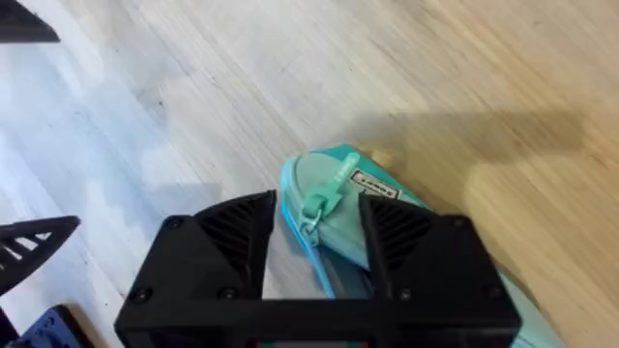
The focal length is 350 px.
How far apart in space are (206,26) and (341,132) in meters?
0.15

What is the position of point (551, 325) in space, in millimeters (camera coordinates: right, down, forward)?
(167, 110, 248)

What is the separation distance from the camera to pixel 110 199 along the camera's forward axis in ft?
1.08

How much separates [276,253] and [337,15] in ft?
0.64

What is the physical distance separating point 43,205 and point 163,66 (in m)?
0.19

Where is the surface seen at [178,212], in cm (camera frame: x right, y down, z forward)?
(-11.9, 3.8, 31.2)

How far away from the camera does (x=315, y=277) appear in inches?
11.26

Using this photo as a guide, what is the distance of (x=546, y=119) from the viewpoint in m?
0.24

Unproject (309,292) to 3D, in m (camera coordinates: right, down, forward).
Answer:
(-0.003, 0.101, 0.288)

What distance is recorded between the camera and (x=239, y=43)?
0.29 m

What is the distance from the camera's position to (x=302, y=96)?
0.921ft

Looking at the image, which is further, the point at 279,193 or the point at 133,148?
the point at 133,148

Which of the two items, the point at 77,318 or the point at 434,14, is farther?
the point at 77,318

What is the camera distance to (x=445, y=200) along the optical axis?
0.26 meters

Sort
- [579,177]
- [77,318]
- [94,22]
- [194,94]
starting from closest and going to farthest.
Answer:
[579,177]
[194,94]
[94,22]
[77,318]

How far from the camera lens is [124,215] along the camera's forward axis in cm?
32.6

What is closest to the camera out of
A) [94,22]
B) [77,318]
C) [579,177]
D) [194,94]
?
[579,177]

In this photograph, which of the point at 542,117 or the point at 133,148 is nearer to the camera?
the point at 542,117

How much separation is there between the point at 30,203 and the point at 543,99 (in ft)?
1.51

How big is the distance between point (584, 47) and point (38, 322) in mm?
515

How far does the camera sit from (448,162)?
0.26 metres

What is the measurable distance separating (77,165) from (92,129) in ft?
0.13

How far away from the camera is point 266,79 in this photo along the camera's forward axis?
0.942 feet
